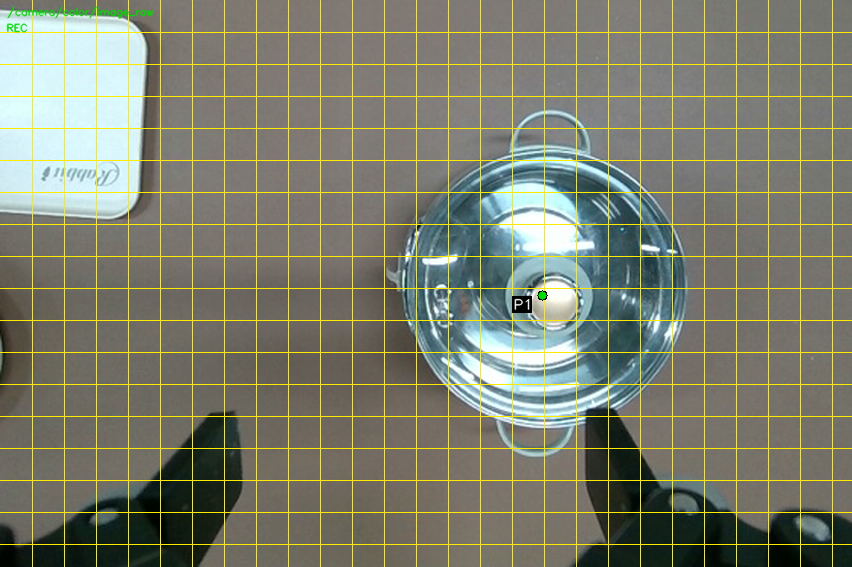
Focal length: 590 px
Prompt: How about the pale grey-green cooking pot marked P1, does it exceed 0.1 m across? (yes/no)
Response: Yes

